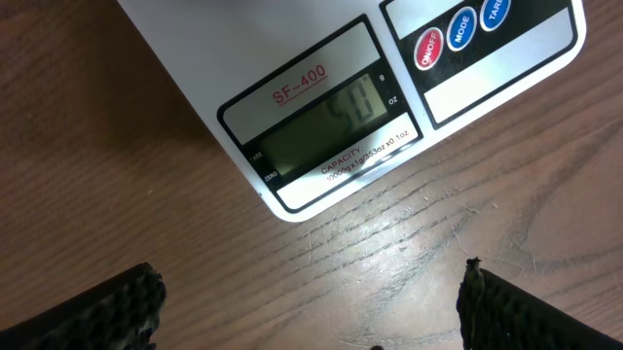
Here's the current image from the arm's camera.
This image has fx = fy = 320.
* **gripper advance to level with the display:** 56 millimetres
* **TCP lateral offset to the white rounded-rectangular digital scale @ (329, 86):** 7 millimetres right
* **forward gap from the gripper tips along the gripper's pointing direction to the white rounded-rectangular digital scale:** 57 millimetres
* **finger alignment to the display:** 10 millimetres right and 35 millimetres up
* **Up or down in image to aim the fingers at the white rounded-rectangular digital scale:** up
